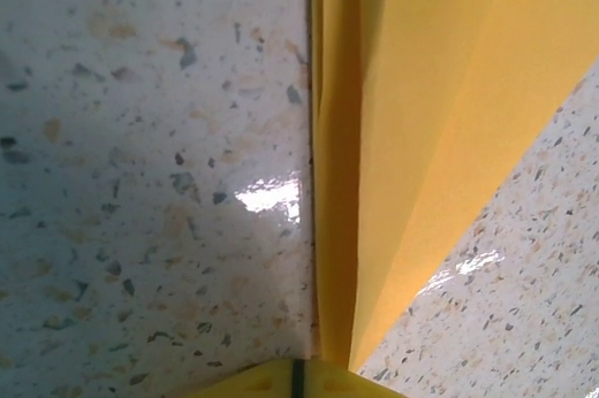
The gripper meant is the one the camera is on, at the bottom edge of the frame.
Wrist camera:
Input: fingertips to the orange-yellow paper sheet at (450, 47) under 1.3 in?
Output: no
